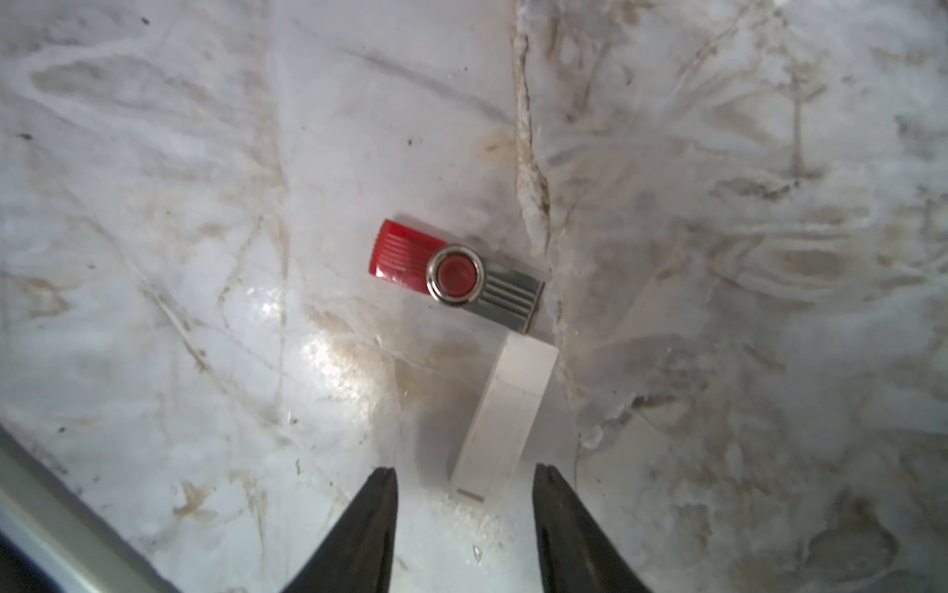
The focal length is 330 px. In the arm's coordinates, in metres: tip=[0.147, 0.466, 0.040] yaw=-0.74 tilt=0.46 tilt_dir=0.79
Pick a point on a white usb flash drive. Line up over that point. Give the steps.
White usb flash drive: pixel (505, 415)
Going straight down, the gripper lands at: (469, 462)
Offset right in the picture ~ 0.011 m
Offset up in the picture ~ 0.014 m
Picture right, in the arm's axes = (cos(yaw), sin(yaw)) = (cos(-0.74), sin(-0.74)) = (0.738, -0.674)
Picture up, in the arm's axes = (-sin(yaw), cos(yaw)) = (0.674, 0.738)
Move = offset right * picture right + offset up * picture up = 0.011 * (0.738, -0.674) + 0.014 * (0.674, 0.738) = (0.018, 0.003) m
Target = tip + move = (0.147, 0.466) + (0.018, 0.003) = (0.165, 0.469) m
Length of the move = sqrt(0.018**2 + 0.003**2) = 0.018 m
Lined up to begin with (within 0.02 m)? 0.018 < 0.02, so yes
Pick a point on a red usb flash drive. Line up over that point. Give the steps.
Red usb flash drive: pixel (454, 269)
Going straight down, the gripper lands at: (469, 462)
Offset right in the picture ~ -0.005 m
Offset up in the picture ~ 0.058 m
Picture right, in the arm's axes = (cos(yaw), sin(yaw)) = (cos(-0.74), sin(-0.74)) = (0.738, -0.674)
Picture up, in the arm's axes = (-sin(yaw), cos(yaw)) = (0.674, 0.738)
Move = offset right * picture right + offset up * picture up = -0.005 * (0.738, -0.674) + 0.058 * (0.674, 0.738) = (0.035, 0.046) m
Target = tip + move = (0.147, 0.466) + (0.035, 0.046) = (0.182, 0.512) m
Length of the move = sqrt(0.035**2 + 0.046**2) = 0.058 m
Lined up to begin with (within 0.02 m)? 0.058 >= 0.02, so no
